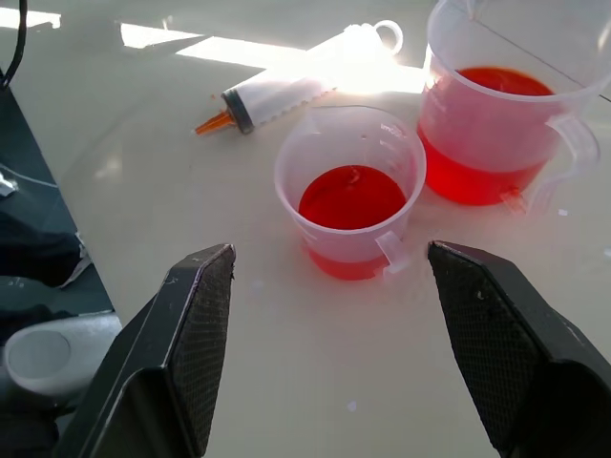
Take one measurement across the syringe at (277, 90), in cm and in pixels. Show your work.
Physical span ≈ 21.0 cm
Opposite edges: (197, 133), (398, 27)
Apparent span = sqrt((398 - 197)^2 + (133 - 27)^2) = 227 px
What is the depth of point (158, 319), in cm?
6.4
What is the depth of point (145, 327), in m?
0.063
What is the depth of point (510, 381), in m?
0.064
